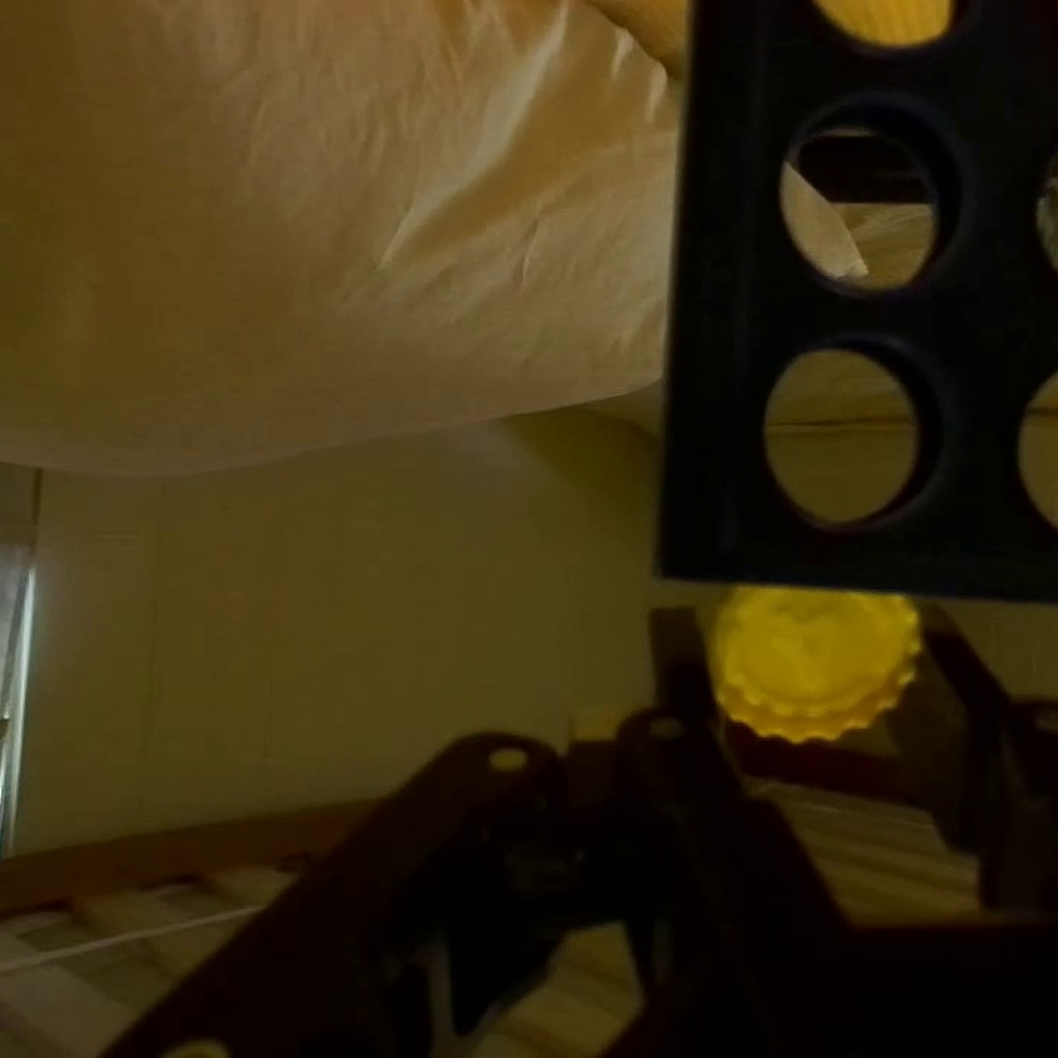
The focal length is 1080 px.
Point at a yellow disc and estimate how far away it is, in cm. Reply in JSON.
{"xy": [810, 648], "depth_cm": 15.3}
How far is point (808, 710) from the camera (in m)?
0.15
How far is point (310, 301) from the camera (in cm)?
41.5
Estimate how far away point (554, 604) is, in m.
1.73
